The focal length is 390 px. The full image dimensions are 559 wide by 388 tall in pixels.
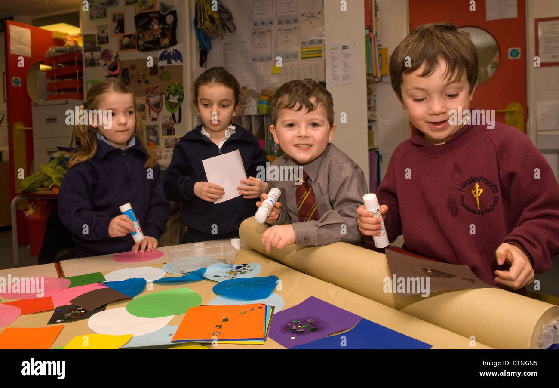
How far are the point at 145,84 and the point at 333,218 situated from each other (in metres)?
2.99

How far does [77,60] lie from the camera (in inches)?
155

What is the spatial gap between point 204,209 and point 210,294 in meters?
0.90

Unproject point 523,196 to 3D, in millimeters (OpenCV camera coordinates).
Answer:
(524, 5, 839)

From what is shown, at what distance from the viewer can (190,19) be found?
325 centimetres

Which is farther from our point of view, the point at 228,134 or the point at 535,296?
the point at 228,134

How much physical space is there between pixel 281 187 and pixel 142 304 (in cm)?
62

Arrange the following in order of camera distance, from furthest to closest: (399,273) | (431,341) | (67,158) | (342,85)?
(67,158)
(342,85)
(399,273)
(431,341)

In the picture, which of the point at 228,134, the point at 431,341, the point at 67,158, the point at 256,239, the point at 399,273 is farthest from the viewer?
the point at 67,158

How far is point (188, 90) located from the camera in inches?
130

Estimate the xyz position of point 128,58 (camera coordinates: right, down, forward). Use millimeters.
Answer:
(-1360, -1225, 3531)

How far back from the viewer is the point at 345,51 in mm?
2590

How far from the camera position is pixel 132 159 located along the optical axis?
5.20ft

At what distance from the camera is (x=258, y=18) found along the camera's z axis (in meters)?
3.49

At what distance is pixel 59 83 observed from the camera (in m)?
4.04

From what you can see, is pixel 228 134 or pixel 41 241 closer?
pixel 228 134

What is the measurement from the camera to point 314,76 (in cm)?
340

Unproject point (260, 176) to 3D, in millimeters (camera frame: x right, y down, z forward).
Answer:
(-89, -83, 1815)

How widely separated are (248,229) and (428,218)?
506mm

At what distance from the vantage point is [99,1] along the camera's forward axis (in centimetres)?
361

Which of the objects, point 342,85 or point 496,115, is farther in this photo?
point 496,115

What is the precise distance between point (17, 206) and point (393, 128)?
4.09 metres
